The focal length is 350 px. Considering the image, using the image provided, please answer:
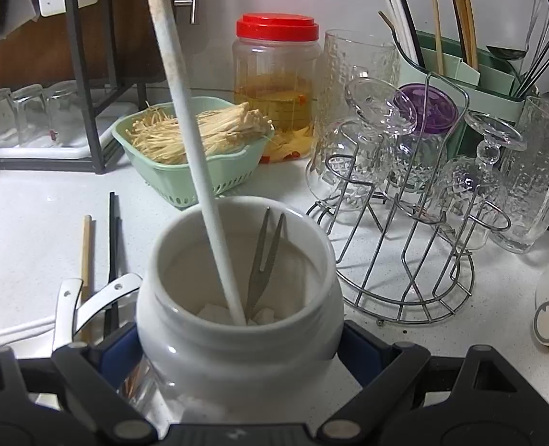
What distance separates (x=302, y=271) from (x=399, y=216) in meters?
0.25

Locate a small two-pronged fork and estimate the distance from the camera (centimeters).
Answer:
(259, 275), 14.1 centimeters

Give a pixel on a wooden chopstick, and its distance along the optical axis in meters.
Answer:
[86, 247], 0.282 meters

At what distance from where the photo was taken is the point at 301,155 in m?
0.43

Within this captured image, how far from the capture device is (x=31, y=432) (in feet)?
0.14

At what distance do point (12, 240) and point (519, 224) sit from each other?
504 millimetres

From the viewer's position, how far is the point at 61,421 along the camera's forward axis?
1.86 inches

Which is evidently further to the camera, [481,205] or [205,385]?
[481,205]

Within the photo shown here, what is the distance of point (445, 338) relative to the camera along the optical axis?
24.7cm

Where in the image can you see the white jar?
[240,329]

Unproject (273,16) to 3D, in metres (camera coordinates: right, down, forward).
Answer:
(0.004, -0.231, 0.349)

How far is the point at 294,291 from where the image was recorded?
0.455 ft

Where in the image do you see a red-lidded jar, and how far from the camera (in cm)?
(275,85), 36.9 cm

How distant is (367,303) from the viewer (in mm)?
268

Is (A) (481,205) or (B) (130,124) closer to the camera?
(A) (481,205)

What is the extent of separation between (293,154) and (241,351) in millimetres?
353

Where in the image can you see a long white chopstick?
[180, 113]

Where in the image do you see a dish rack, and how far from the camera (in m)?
(78, 49), 0.283 m

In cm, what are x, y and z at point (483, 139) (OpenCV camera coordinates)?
(18.5, -7.5, 26.8)

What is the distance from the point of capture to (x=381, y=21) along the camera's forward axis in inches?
15.26

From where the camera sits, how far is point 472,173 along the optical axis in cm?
27.1

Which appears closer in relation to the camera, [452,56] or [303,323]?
[303,323]

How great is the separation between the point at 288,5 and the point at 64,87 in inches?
11.99
